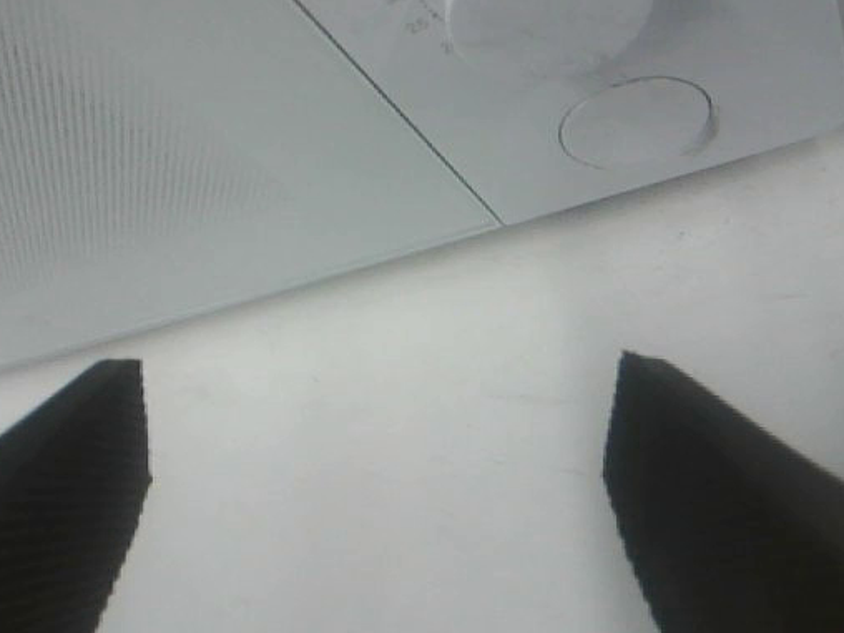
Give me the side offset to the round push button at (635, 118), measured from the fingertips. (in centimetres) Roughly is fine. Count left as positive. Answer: -6
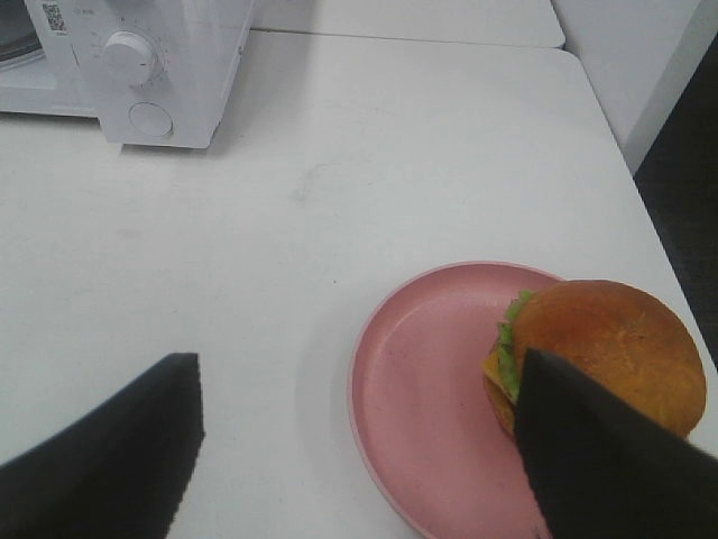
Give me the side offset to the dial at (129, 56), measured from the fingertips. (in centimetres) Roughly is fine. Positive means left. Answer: 17
